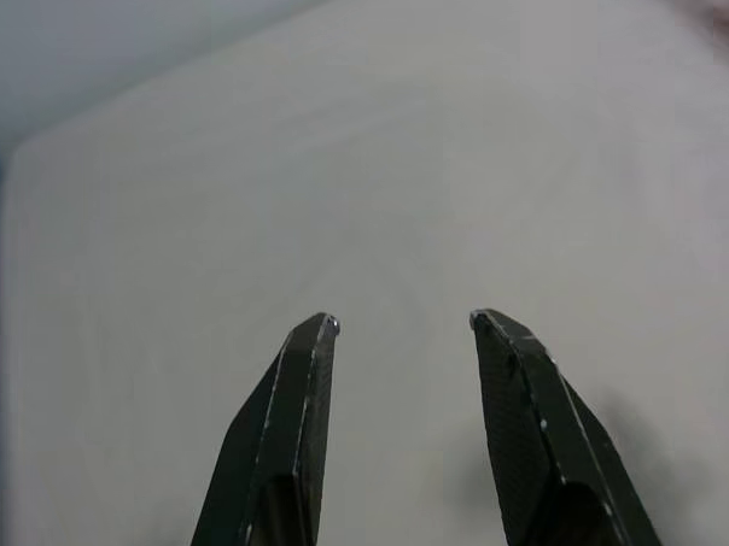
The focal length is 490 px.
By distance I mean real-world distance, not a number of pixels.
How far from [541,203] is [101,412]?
44.4cm

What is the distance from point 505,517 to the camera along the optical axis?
8.1cm

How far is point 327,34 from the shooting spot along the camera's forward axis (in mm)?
790

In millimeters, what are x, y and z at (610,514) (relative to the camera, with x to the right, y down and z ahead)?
(31, 31, 62)

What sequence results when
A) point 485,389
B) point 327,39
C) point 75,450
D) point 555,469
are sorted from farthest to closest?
point 327,39 > point 75,450 > point 485,389 > point 555,469

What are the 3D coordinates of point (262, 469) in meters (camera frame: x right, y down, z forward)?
(-0.014, 0.027, 0.067)

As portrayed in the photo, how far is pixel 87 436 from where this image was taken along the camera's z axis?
0.416 meters

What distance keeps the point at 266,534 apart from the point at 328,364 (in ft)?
0.122

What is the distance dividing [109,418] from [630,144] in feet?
1.830

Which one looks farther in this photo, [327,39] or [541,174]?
[327,39]

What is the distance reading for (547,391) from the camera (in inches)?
3.02

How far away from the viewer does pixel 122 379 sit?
442mm

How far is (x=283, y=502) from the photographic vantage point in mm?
68

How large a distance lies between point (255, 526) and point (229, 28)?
922 mm

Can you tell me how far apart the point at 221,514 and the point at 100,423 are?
42.6 cm

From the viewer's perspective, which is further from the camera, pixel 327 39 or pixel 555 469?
pixel 327 39

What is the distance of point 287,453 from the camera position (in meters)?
0.069

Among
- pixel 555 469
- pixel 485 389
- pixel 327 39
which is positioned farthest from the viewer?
pixel 327 39

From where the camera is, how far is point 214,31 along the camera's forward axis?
0.840 metres

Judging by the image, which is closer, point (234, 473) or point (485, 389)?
point (234, 473)

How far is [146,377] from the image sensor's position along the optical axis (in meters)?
0.439

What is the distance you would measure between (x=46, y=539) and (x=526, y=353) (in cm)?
44.0

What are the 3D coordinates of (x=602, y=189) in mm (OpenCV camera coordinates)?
(228, -80, 468)
